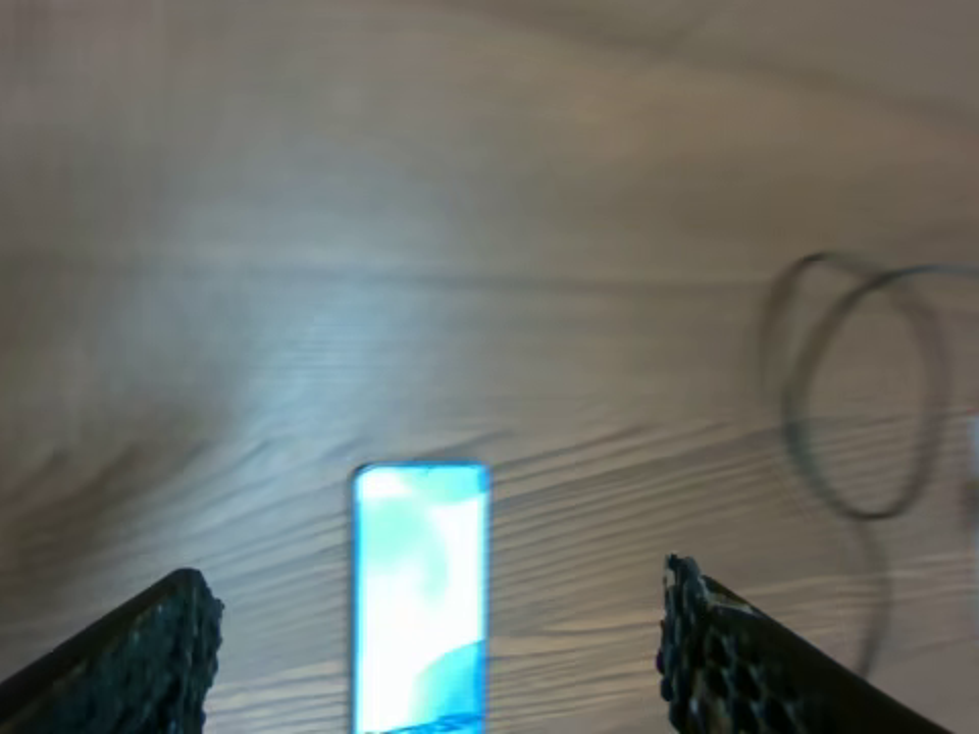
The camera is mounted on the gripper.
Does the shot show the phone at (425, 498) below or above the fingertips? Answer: The phone at (425, 498) appears above the fingertips in the shot.
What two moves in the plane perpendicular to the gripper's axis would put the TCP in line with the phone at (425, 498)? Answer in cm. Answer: Shift 1.1 cm to the left and 15.0 cm down.
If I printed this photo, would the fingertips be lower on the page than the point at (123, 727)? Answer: No.
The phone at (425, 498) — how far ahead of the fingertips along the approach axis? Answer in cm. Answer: Looks like 22.2 cm.
